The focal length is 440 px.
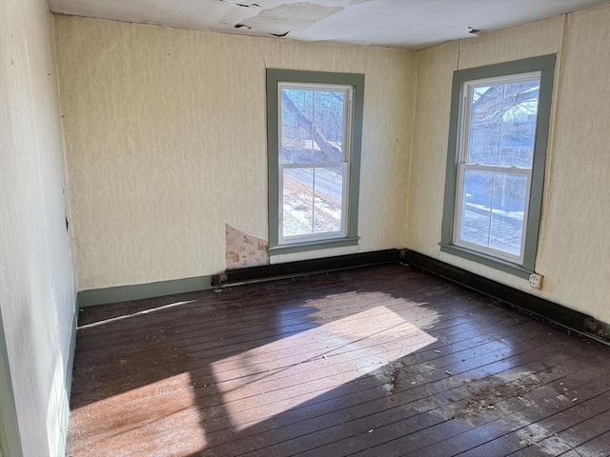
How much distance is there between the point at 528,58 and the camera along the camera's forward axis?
357 cm

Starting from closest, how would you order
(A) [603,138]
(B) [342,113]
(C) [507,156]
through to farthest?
(A) [603,138] → (C) [507,156] → (B) [342,113]

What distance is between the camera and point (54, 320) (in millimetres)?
2174

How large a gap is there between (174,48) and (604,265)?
3.80 m

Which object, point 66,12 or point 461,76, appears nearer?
point 66,12

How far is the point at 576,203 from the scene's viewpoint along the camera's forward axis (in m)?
3.34

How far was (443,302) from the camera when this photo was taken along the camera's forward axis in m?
3.97

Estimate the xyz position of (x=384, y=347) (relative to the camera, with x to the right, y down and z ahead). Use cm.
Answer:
(57, 85, 314)

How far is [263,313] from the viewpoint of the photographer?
3.71 meters

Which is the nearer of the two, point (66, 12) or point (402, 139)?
point (66, 12)

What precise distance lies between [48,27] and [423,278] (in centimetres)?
395

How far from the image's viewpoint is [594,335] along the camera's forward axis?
325 centimetres

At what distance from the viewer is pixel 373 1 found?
2.95m

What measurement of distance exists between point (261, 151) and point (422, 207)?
6.41ft

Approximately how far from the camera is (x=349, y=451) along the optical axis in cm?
212

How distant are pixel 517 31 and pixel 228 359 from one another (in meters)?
3.48

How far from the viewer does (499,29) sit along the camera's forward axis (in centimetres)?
377

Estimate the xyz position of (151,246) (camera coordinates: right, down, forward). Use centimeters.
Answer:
(-139, 16, 396)

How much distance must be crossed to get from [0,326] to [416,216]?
4.48m

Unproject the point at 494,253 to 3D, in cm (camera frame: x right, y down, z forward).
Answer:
(177, 24, 410)

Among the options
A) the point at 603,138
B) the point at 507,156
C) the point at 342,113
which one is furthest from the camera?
the point at 342,113

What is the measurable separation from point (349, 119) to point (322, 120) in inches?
12.4

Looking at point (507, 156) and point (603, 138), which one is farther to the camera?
point (507, 156)
